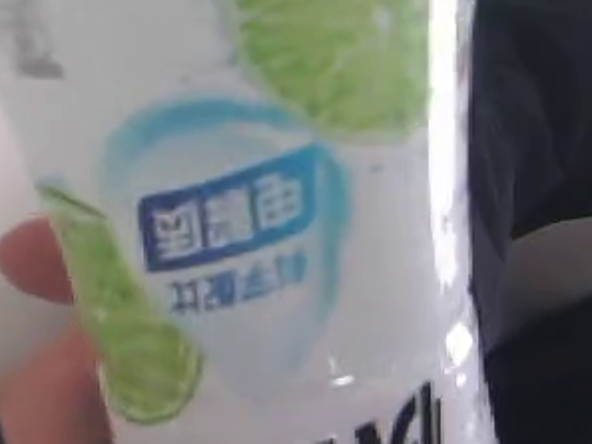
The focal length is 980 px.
What distance is there between the spot at pixel (x=543, y=237) and the spot at pixel (x=567, y=361) (centimeters)? Answer in a sentence. Answer: From the spot at pixel (x=543, y=237) to the spot at pixel (x=567, y=361) it is 10.1 cm.
Compare the depth of the spot at pixel (x=10, y=146) and the spot at pixel (x=549, y=265); which is closer to the camera? Answer in a sentence. Answer: The spot at pixel (x=10, y=146) and the spot at pixel (x=549, y=265) differ in depth, and the closer of them is the spot at pixel (x=10, y=146).
What's the z-distance of the spot at pixel (x=30, y=208) from the camera (centimeters)? Answer in a sentence. Answer: From the look of it, the spot at pixel (x=30, y=208) is 28.4 cm from the camera.
Can you tell how far the spot at pixel (x=543, y=259) is from the camera (centimeters)? Answer in a sentence. Answer: Relative to the camera, the spot at pixel (x=543, y=259) sits at a depth of 75.9 cm.
Checking: how far is the spot at pixel (x=537, y=263) from my camera right now (centimeters)? Answer in a sentence. Answer: The range from the camera to the spot at pixel (x=537, y=263) is 76.1 cm.
Length of the straight line joining the spot at pixel (x=537, y=263) and the spot at pixel (x=543, y=259) (centimeters)? Answer in a sentence. Answer: The spot at pixel (x=537, y=263) and the spot at pixel (x=543, y=259) sit about 0.6 cm from each other.
Compute the depth of the spot at pixel (x=567, y=361) in camera coordinates. Answer in centimeters. Answer in a sentence. Answer: From the look of it, the spot at pixel (x=567, y=361) is 76.9 cm from the camera.
